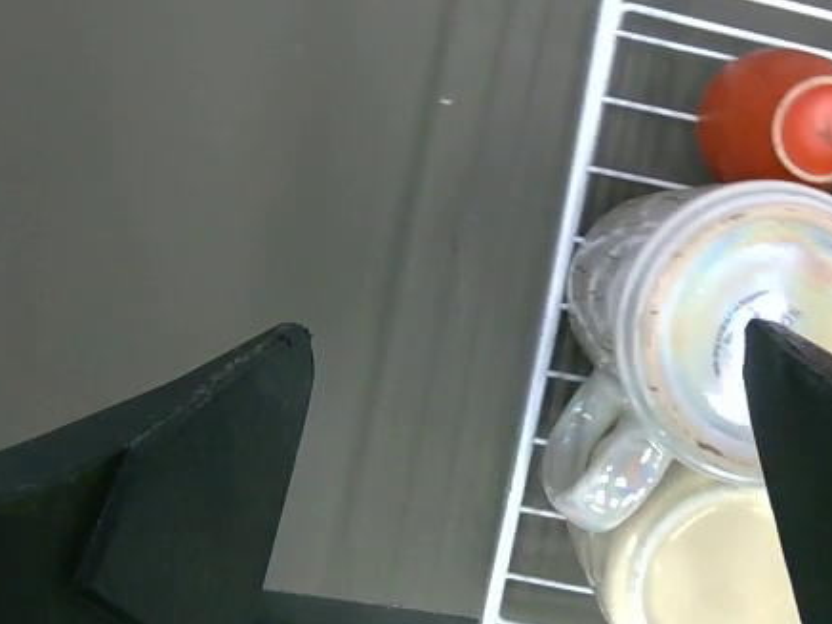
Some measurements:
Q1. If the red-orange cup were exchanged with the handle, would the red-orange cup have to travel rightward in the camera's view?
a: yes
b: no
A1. b

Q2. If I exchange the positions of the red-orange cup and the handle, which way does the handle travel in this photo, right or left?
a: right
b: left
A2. a

